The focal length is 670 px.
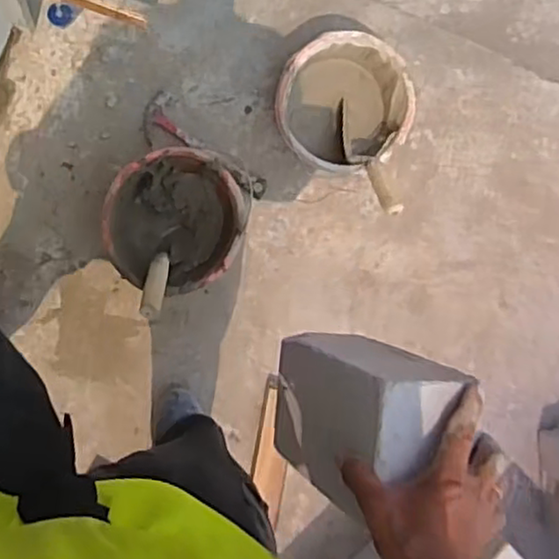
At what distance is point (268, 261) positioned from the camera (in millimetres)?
1383

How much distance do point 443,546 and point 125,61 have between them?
109.5cm

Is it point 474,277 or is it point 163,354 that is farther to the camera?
point 474,277

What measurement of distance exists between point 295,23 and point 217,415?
0.822 m

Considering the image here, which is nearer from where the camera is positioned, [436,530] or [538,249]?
[436,530]

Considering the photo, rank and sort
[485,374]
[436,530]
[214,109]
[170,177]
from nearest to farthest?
[436,530] → [170,177] → [214,109] → [485,374]

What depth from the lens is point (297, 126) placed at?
1.298 meters

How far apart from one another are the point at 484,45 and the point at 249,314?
0.786m

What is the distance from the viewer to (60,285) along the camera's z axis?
1295 mm

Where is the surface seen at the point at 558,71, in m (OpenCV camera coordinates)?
(0.597, -0.457, 1.548)

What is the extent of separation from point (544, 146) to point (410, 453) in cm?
113.1

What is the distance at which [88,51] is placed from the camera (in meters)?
1.310

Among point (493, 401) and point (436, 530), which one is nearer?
point (436, 530)

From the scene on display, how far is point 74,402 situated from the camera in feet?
4.287

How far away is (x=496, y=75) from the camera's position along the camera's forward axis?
147.6 centimetres

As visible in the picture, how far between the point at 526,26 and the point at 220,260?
2.953ft

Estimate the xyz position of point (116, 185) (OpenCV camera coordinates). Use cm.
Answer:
(-28.7, -16.6, 114.7)

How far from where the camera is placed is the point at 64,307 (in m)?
1.291

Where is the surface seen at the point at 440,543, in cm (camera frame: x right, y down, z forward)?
(11.3, 19.1, 53.3)

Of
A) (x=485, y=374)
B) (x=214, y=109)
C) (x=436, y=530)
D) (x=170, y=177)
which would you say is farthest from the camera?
(x=485, y=374)

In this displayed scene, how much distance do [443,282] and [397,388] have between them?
0.917m

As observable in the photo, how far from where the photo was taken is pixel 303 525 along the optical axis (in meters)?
1.414

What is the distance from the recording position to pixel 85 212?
1304mm
